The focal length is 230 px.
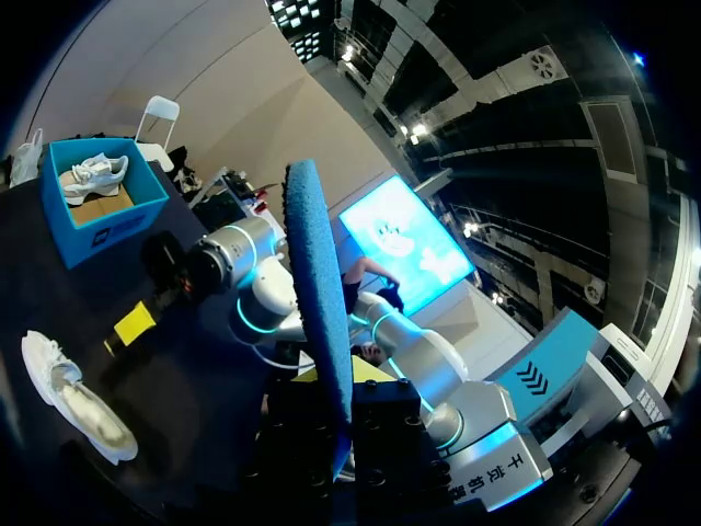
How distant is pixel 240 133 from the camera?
193.7cm

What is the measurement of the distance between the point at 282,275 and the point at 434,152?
6519 millimetres

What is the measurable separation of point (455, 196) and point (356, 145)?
5.077 m

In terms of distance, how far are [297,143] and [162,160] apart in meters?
1.297

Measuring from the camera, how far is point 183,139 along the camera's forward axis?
1756 millimetres

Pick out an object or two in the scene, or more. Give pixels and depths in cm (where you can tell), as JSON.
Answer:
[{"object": "insole", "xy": [318, 295], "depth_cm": 5.8}, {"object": "shoe", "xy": [78, 400]}]

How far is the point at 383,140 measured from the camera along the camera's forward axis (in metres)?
5.687

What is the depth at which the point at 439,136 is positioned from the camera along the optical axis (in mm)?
4766

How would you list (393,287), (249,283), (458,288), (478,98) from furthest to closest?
(478,98) → (458,288) → (393,287) → (249,283)

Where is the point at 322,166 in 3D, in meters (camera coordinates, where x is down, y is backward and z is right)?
(-0.990, -2.084, -0.249)

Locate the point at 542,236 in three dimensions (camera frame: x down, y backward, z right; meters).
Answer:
(-0.698, -3.684, 4.219)

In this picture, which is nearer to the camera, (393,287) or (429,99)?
(393,287)

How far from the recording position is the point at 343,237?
84.42 inches

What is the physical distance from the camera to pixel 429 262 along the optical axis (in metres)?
1.639

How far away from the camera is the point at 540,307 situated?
192.10 inches

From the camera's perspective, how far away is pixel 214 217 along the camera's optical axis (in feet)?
5.374

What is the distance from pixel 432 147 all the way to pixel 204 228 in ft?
20.352

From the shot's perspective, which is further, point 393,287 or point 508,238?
point 508,238
